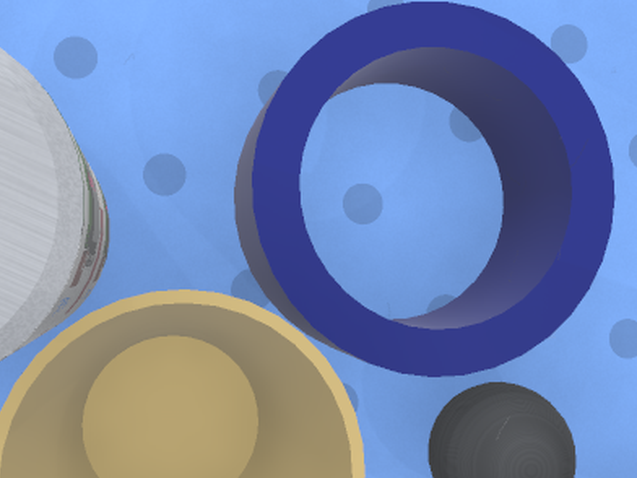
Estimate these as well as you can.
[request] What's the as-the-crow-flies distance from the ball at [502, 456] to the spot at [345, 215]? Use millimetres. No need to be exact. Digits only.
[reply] 87
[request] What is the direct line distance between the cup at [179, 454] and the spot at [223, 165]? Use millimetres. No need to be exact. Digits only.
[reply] 89
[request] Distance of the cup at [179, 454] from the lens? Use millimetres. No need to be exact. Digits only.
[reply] 269
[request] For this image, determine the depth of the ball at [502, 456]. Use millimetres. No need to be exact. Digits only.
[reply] 249
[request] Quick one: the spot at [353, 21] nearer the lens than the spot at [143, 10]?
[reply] yes
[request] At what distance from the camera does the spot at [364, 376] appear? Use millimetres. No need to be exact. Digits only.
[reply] 285
